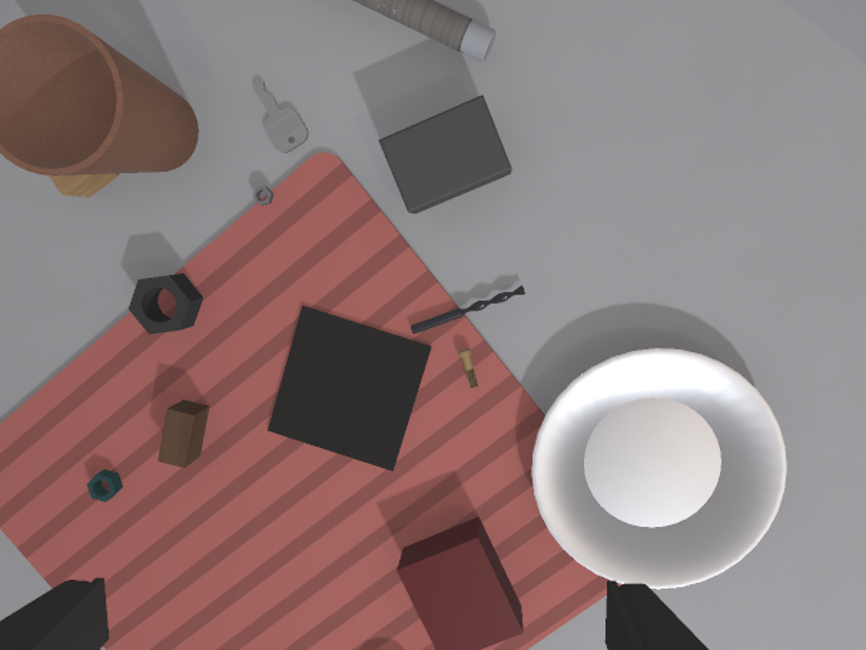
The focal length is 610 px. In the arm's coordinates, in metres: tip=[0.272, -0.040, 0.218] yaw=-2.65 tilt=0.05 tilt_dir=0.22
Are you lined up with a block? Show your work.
Block: at (445, 155)
Where the gripper would land: (455, 340)
Offset right in the picture ≈ -0.003 m
Offset up in the picture ≈ 0.104 m
Picture right, in the arm's axes = (cos(yaw), sin(yaw)) = (cos(-2.65), sin(-2.65)) = (-0.882, -0.472)
Picture up, in the arm's axes = (-sin(yaw), cos(yaw)) = (0.472, -0.882)
Move = offset right × picture right + offset up × picture up = -0.003 × (-0.882, -0.472) + 0.104 × (0.472, -0.882) = (0.052, -0.090) m
Goal = tip + move = (0.272, -0.040) + (0.052, -0.090) = (0.324, -0.130) m
Distance to move = √(0.052² + (-0.090)²) = 0.104 m
Lined up (within 0.02 m)? 0.104 ≥ 0.02, so no
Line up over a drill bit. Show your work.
Drill bit: at (464, 311)
Where the gripper would land: (455, 340)
Offset right in the picture ≈ 0.005 m
Offset up in the picture ≈ 0.019 m
Picture right, in the arm's axes = (cos(yaw), sin(yaw)) = (cos(-2.65), sin(-2.65)) = (-0.882, -0.472)
Picture up, in the arm's axes = (-sin(yaw), cos(yaw)) = (0.472, -0.882)
Move = offset right × picture right + offset up × picture up = 0.005 × (-0.882, -0.472) + 0.019 × (0.472, -0.882) = (0.005, -0.019) m
Goal = tip + move = (0.272, -0.040) + (0.005, -0.019) = (0.277, -0.059) m
Distance to move = √(0.005² + (-0.019)²) = 0.01965 m
Already lined up (within 0.02 m)? 0.01965 < 0.02, so yes
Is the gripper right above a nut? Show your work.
Nut: at (258, 195)
Where the gripper would land: (455, 340)
Offset right in the picture ≈ -0.114 m
Offset up in the picture ≈ 0.085 m
Picture right, in the arm's axes = (cos(yaw), sin(yaw)) = (cos(-2.65), sin(-2.65)) = (-0.882, -0.472)
Picture up, in the arm's axes = (-sin(yaw), cos(yaw)) = (0.472, -0.882)
Move = offset right × picture right + offset up × picture up = -0.114 × (-0.882, -0.472) + 0.085 × (0.472, -0.882) = (0.141, -0.021) m
Goal = tip + move = (0.272, -0.040) + (0.141, -0.021) = (0.413, -0.061) m
Distance to move = √(0.141² + (-0.021)²) = 0.143 m
Lined up (within 0.02 m)? 0.143 ≥ 0.02, so no
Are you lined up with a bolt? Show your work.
Bolt: at (468, 367)
Where the gripper would land: (455, 340)
Offset right in the picture ≈ 0.009 m
Offset up in the picture ≈ -0.014 m
Picture right, in the arm's axes = (cos(yaw), sin(yaw)) = (cos(-2.65), sin(-2.65)) = (-0.882, -0.472)
Picture up, in the arm's axes = (-sin(yaw), cos(yaw)) = (0.472, -0.882)
Move = offset right × picture right + offset up × picture up = 0.009 × (-0.882, -0.472) + (-0.014) × (0.472, -0.882) = (-0.015, 0.008) m
Goal = tip + move = (0.272, -0.040) + (-0.015, 0.008) = (0.257, -0.032) m
Distance to move = √((-0.015)² + 0.008²) = 0.017 m
Lined up (within 0.02 m)? 0.017 < 0.02, so yes
